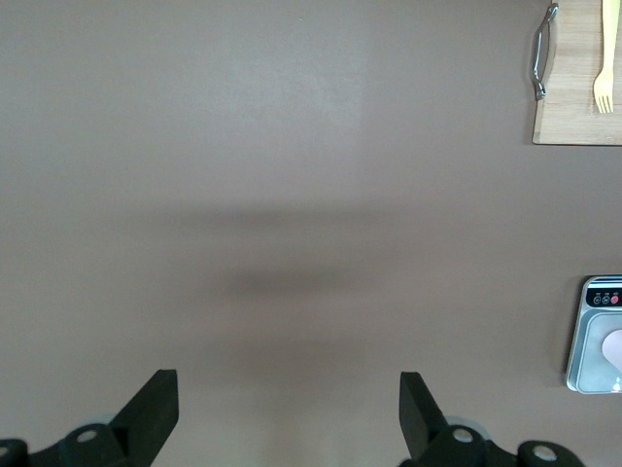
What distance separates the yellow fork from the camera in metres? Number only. 0.506
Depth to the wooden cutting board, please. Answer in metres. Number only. 0.520
